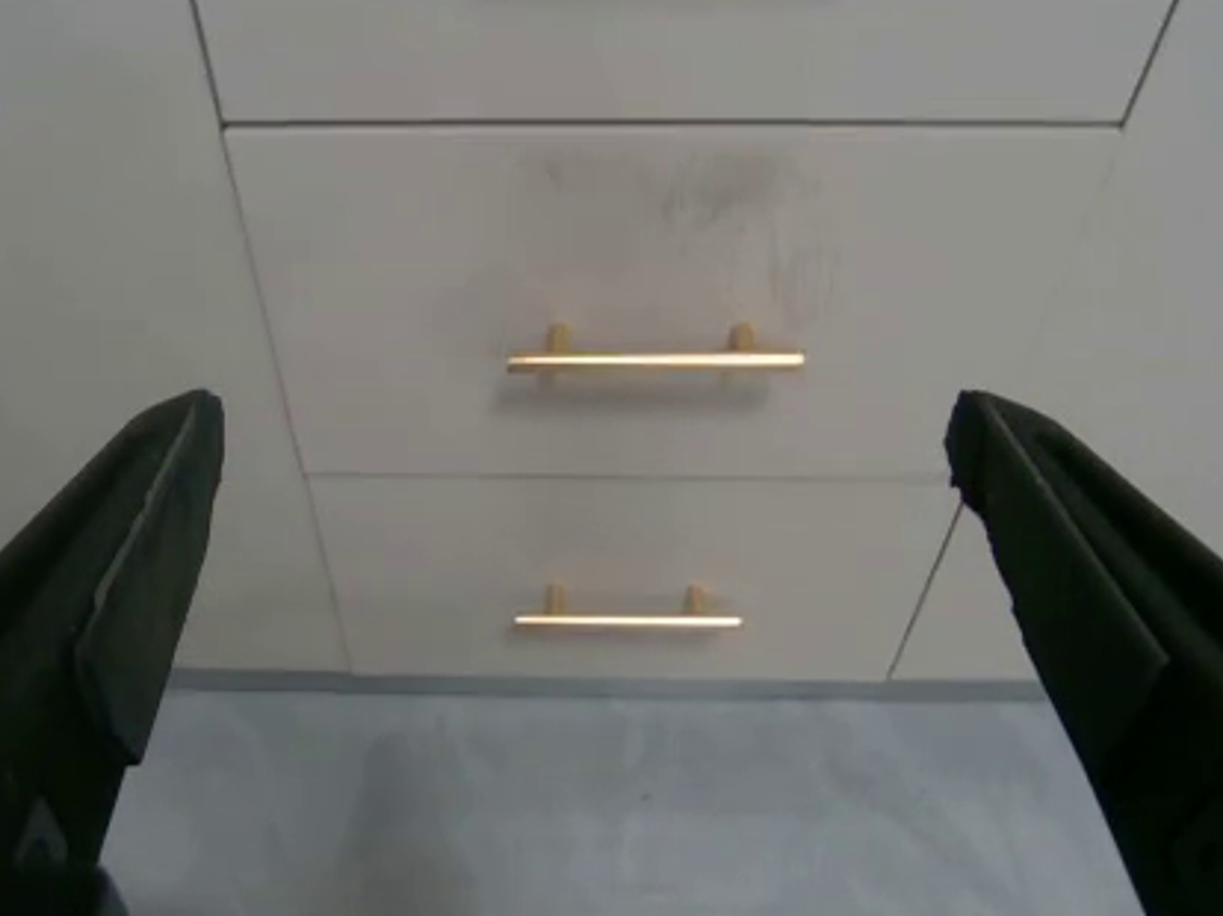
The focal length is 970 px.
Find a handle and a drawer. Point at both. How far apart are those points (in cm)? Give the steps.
Handle: at (556, 361), depth ≈ 52.7 cm
Drawer: at (397, 13), depth ≈ 41.0 cm
Gap across the image ≈ 15.6 cm
Depth gap = 52.7 − 41.0 = 11.7 cm
Straight-line distance = √(gap across the image² + depth gap²) = √(15.6² + 11.7²) = 19.5 cm
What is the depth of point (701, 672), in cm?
79.1
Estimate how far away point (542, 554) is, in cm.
66.7
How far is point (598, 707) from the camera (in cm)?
79.8
